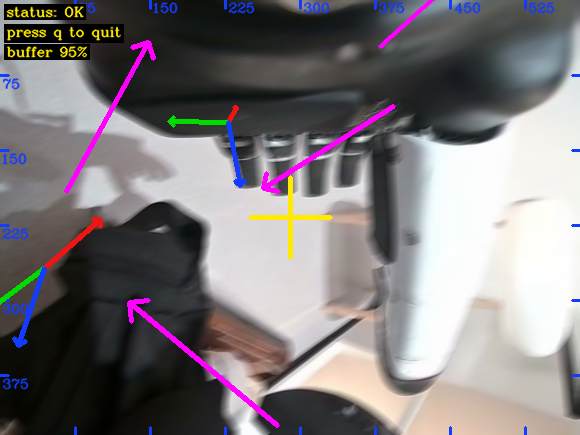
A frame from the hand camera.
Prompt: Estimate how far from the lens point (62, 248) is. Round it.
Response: around 20 inches

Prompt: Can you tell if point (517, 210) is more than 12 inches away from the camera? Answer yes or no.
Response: yes

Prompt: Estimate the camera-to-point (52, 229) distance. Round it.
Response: around 20 inches

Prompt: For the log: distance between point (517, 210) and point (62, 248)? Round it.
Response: around 40 inches

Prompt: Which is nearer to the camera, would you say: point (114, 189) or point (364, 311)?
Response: point (114, 189)

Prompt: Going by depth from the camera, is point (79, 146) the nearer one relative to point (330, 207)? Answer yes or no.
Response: yes

